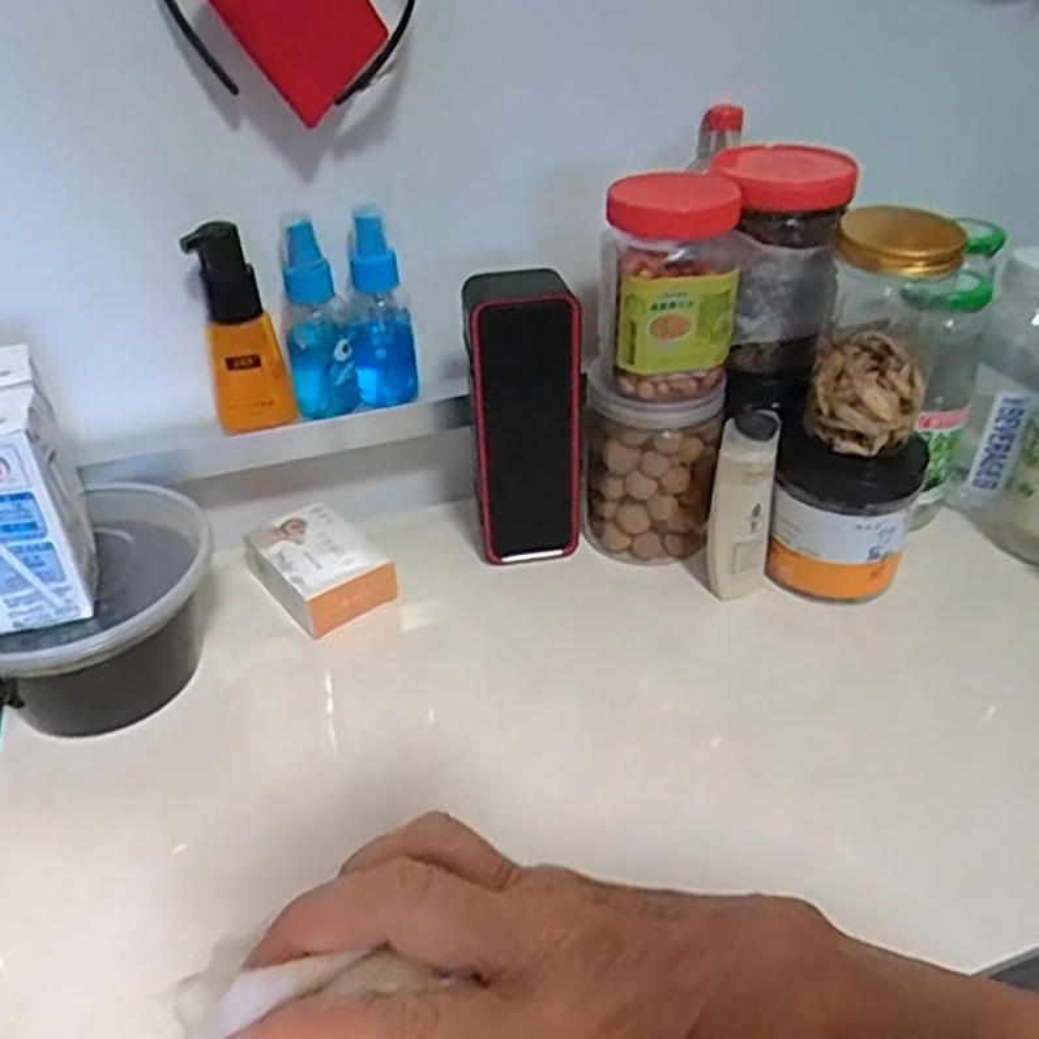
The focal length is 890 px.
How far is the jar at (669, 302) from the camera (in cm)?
50.3
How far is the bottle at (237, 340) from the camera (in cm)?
51.2
